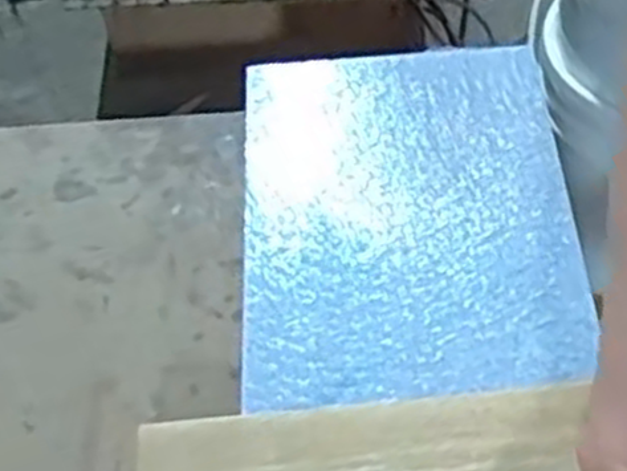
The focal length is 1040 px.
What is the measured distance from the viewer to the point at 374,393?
0.542 m

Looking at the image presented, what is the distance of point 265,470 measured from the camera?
0.522m

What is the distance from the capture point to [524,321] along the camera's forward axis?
22.23 inches

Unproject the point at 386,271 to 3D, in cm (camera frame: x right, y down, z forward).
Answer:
(4.2, 2.1, 59.3)

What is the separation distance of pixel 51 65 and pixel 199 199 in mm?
1314

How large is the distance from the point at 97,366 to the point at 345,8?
600mm

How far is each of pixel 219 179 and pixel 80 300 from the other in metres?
0.125

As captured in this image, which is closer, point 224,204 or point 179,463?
point 179,463

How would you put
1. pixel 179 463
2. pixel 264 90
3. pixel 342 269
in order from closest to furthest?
pixel 179 463, pixel 342 269, pixel 264 90

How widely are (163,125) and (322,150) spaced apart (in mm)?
148

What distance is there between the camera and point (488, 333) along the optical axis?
0.563m

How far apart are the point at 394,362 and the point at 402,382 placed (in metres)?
0.013

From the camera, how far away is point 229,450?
530 millimetres

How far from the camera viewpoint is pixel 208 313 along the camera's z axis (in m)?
0.639

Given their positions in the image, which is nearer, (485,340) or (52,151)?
(485,340)

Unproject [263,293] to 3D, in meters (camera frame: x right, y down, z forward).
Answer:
(-0.027, 0.032, 0.580)

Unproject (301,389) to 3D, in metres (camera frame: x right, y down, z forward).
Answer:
(-0.006, 0.080, 0.544)

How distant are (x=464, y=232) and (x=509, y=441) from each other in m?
0.139

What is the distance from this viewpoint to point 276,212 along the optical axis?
0.619 m

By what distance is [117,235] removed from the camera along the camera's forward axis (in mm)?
690

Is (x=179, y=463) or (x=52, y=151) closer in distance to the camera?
(x=179, y=463)

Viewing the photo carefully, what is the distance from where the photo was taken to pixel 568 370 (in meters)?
0.540

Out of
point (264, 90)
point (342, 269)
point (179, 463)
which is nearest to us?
point (179, 463)
